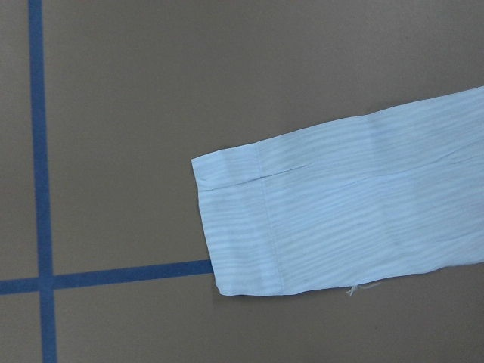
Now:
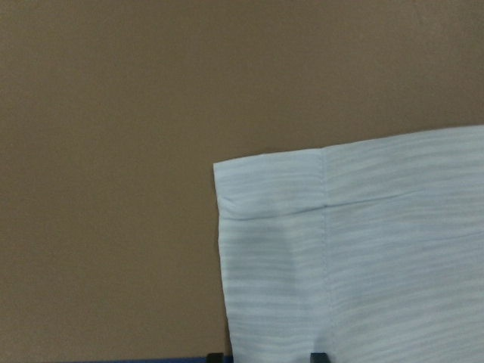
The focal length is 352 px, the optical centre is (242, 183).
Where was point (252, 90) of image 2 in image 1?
[208, 113]
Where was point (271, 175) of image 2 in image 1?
[226, 162]
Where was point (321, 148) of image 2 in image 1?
[254, 142]
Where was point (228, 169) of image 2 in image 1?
[200, 161]
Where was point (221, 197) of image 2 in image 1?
[198, 178]
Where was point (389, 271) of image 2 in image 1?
[305, 212]
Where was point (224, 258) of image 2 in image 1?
[202, 215]
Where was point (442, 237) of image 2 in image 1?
[335, 187]
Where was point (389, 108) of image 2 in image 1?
[292, 114]
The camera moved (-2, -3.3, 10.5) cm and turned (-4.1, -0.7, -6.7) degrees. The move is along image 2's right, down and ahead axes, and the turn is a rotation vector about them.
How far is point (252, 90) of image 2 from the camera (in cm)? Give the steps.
Same point in image 1: (208, 113)
Lens distortion: small
Corrected for the turn = (208, 113) rotated by (4.1, 0.7, 6.7) degrees = (222, 83)
Parallax in x = 222 - 252 = -30 px
Pixels from centre = 222 - 242 = -20 px
Depth = (focal length * move right - pixels from centre * move ahead) / parallax = (352 * (-2) - (-20) * 10.5) / (-30) = (-704 - (-210)) / (-30) = -494 / (-30) = 16.5 cm
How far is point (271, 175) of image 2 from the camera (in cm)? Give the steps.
Same point in image 1: (226, 162)
Lens distortion: small
Corrected for the turn = (226, 162) rotated by (4.1, 0.7, 6.7) degrees = (234, 135)
Parallax in y = 135 - 175 = -40 px
Pixels from centre = 135 - 183 = -48 px
Depth = (focal length * move down - pixels from centre * move ahead) / parallax = (352 * (-3.3) - (-48) * 10.5) / (-40) = (-1161.6 - (-504)) / (-40) = -657.6 / (-40) = 16.4 cm
